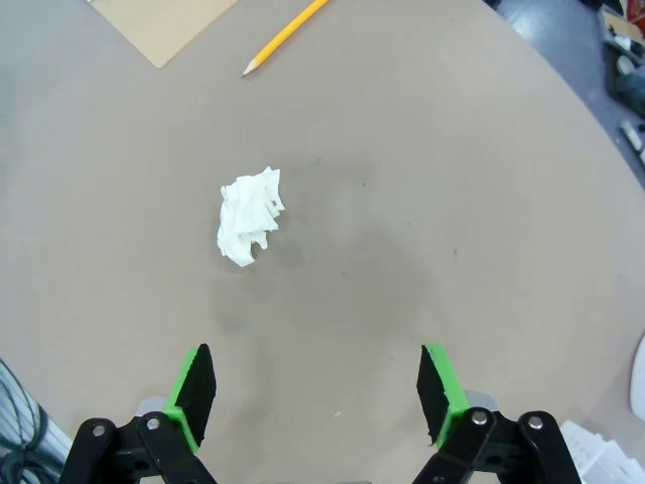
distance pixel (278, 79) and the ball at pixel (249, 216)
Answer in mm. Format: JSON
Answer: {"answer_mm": 113}
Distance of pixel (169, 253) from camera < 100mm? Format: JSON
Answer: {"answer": false}
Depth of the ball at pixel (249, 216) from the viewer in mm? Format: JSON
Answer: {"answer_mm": 246}
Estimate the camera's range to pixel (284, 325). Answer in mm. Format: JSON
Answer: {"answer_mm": 276}
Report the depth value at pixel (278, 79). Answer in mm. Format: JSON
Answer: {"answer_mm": 264}
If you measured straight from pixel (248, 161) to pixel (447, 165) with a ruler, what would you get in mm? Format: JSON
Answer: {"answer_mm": 154}
